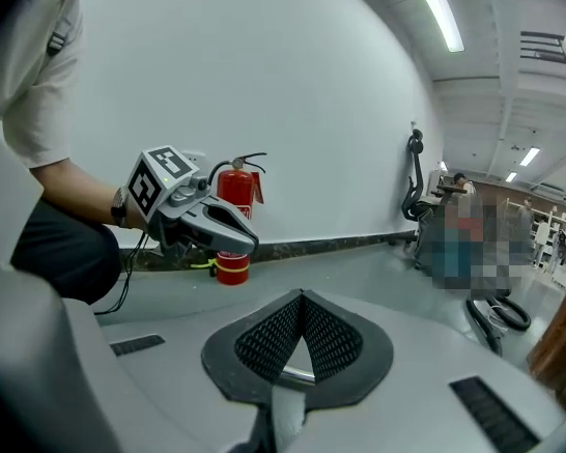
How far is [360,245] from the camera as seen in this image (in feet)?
3.81

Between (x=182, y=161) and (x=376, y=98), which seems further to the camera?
(x=376, y=98)

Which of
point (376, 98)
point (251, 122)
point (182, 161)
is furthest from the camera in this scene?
point (376, 98)

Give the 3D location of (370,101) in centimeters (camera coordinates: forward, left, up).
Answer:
(77.5, -58.7, 86.7)

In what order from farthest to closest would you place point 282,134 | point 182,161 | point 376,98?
point 376,98
point 282,134
point 182,161

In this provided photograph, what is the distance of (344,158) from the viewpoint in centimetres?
82.9

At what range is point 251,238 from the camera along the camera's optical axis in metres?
0.21

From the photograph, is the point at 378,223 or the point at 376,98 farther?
the point at 378,223

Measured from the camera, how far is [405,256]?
109.4 centimetres

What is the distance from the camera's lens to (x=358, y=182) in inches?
37.36

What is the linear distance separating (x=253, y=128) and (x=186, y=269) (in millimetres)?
641

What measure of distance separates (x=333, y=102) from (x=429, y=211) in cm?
95.8

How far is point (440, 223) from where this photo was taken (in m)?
0.77

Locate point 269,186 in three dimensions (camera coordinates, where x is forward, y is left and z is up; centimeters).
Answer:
(68.6, 6.5, 18.0)

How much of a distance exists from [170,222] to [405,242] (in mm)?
2097

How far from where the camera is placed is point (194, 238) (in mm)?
189

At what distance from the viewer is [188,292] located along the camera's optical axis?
0.50 m

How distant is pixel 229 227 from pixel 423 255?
126.3 cm

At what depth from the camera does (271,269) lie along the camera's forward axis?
2.434 ft

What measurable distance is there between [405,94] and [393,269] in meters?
1.66

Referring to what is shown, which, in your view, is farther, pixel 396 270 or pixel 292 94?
pixel 396 270

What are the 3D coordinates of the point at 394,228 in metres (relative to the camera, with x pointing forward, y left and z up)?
(1.441, -1.199, -0.043)

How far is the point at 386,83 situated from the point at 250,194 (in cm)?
140.6
